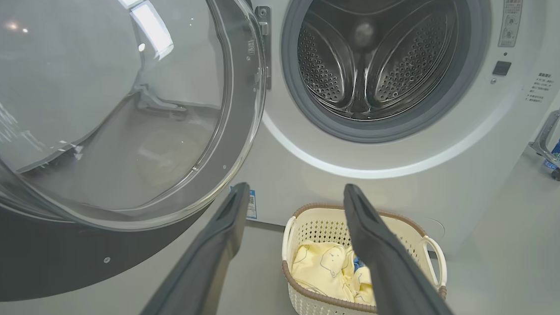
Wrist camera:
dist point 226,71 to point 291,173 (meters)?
The real-world distance between point 226,71 and point 291,173 is approximately 0.27 meters.
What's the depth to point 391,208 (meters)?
Point 391,208 sits 0.54 meters from the camera.
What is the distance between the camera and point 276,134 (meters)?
The camera sees point 276,134 at a depth of 0.51 meters.
